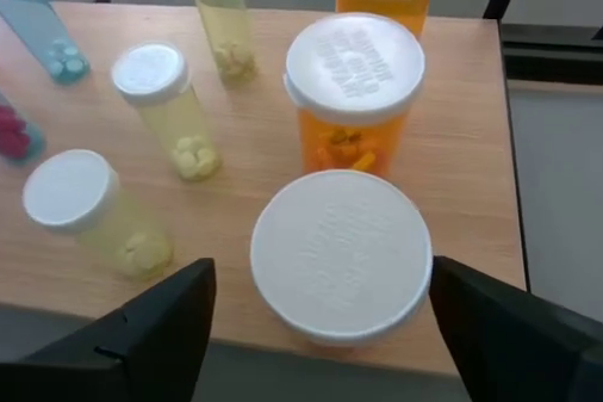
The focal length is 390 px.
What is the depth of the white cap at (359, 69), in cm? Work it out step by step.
Actual size ≈ 4.2 cm
Endpoints: (286, 69), (423, 69)
Size in pixels = 423 − 286 = 137 px
Depth = focal length × actual size ÷ size in pixels = 390 × 4.2 ÷ 137 = 12.0 cm
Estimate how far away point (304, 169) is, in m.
0.187
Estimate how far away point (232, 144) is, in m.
0.198
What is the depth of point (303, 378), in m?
0.186
